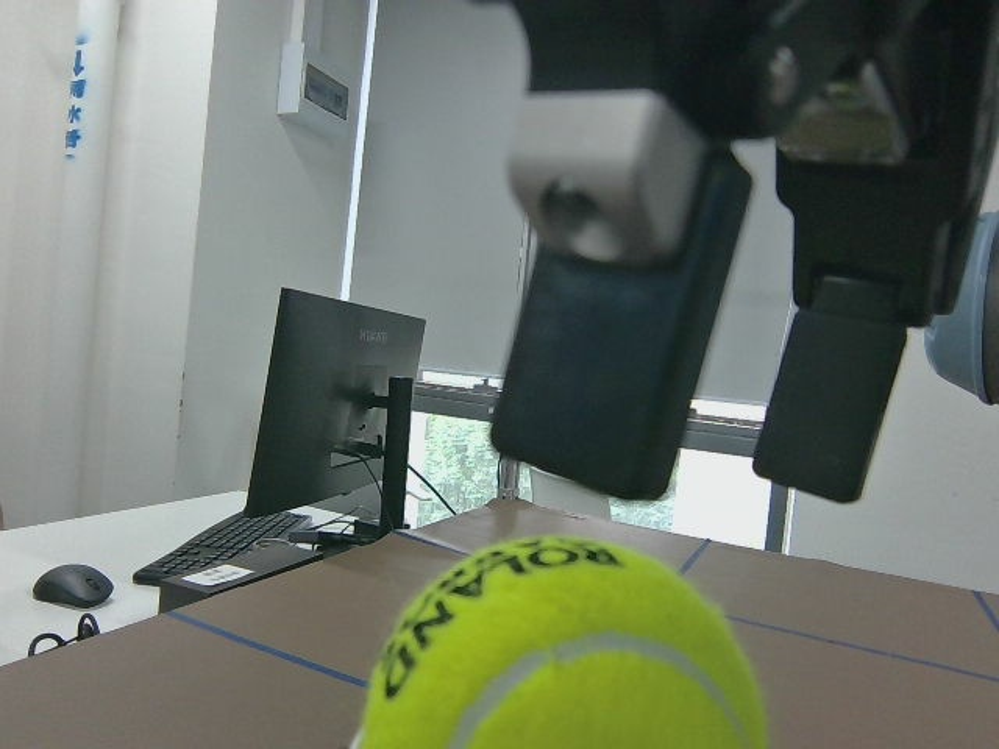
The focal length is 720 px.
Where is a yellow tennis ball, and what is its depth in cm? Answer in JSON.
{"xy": [550, 643], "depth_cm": 9.5}
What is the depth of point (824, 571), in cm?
112.3
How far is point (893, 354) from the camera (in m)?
0.148
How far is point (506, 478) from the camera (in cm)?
140.5
